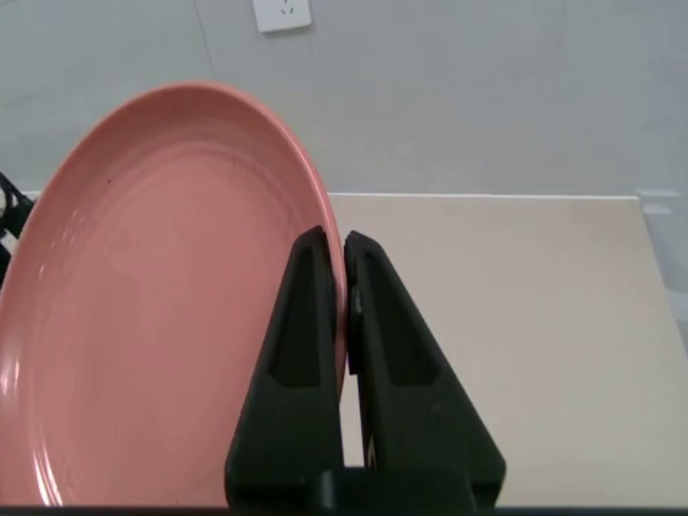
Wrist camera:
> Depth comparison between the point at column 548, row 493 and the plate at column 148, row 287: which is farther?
the point at column 548, row 493
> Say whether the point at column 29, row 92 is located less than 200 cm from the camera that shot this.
yes
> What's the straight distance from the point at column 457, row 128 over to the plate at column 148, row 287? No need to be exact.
59 cm
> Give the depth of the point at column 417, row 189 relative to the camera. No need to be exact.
75 cm
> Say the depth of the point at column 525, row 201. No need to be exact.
69 cm
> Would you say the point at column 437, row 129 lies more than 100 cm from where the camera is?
no
